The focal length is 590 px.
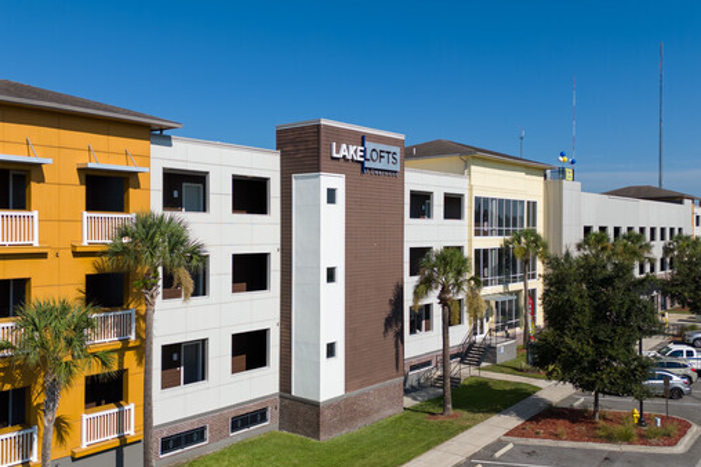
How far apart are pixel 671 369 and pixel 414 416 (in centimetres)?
1810

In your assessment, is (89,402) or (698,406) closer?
(89,402)

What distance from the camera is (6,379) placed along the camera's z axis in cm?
1881

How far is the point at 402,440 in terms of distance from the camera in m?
28.2

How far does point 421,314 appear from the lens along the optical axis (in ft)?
126

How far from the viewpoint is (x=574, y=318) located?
29.6 metres

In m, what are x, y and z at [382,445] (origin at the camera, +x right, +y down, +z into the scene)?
(1.51, 9.91, 27.42)

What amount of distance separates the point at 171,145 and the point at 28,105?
236 inches

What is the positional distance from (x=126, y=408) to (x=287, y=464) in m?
7.31

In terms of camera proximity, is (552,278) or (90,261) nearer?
(90,261)

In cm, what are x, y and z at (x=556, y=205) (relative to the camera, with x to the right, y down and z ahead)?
(1790, -244, 5225)

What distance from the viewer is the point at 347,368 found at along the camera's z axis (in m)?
29.3

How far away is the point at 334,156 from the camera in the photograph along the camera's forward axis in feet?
94.3

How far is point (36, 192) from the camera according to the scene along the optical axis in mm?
19932

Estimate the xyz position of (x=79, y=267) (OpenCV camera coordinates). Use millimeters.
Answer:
(-10012, 1246, 21255)

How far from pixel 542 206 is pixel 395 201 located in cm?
2446

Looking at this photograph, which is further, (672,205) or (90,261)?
(672,205)

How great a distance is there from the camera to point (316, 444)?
89.6 ft

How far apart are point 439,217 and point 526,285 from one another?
10.6m

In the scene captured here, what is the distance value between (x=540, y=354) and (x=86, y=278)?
21.9 metres

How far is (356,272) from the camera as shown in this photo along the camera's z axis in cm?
3028

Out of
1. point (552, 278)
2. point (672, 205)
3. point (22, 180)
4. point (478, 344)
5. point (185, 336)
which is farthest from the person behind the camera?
point (672, 205)

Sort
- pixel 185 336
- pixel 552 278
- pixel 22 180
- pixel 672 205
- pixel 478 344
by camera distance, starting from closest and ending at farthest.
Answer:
pixel 22 180, pixel 185 336, pixel 552 278, pixel 478 344, pixel 672 205
